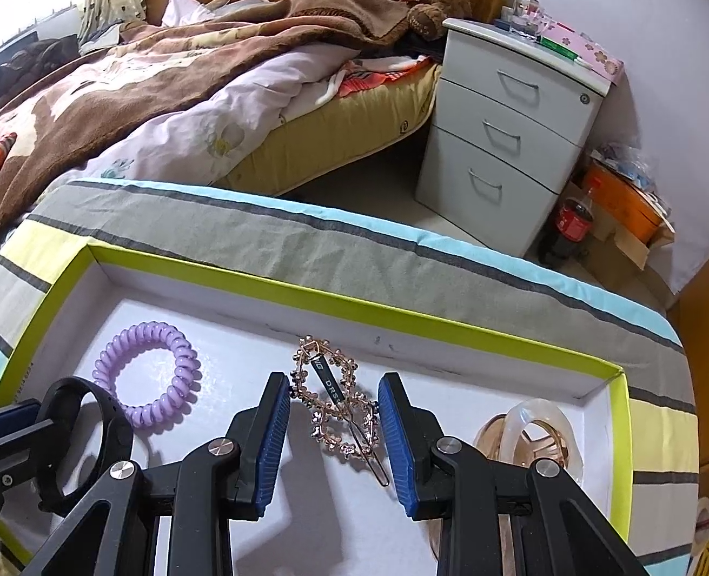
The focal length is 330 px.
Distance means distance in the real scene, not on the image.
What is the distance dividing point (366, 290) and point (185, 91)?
0.58 metres

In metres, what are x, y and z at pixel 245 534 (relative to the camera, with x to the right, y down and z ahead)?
(-0.039, 0.091, 0.094)

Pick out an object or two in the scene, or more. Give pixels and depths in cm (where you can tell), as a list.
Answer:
- rose-gold jewelled hair clip [339,407]: 12.0 cm
- brown blanket [117,94]: 46.6 cm
- wall [687,131]
- purple coil hair tie [147,375]
- grey three-drawer nightstand [512,136]: 66.3 cm

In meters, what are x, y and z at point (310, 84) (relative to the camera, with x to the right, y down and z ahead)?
(-0.082, -0.412, 0.577)

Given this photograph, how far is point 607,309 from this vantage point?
6.98 inches

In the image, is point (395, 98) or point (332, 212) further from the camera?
point (395, 98)

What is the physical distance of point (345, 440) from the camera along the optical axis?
0.402ft

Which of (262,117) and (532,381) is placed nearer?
(532,381)

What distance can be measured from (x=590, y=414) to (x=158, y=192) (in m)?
0.30

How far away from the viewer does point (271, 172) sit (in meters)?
0.58

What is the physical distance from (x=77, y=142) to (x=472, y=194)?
0.91 meters

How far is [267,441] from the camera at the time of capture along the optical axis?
0.08 metres

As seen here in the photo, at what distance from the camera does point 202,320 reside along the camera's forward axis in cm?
14.6

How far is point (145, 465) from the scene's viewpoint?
10.3cm

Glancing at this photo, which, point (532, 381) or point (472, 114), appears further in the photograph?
point (472, 114)

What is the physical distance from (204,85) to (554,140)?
731 millimetres

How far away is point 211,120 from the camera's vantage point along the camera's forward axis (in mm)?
403

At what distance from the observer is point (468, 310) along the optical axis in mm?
166
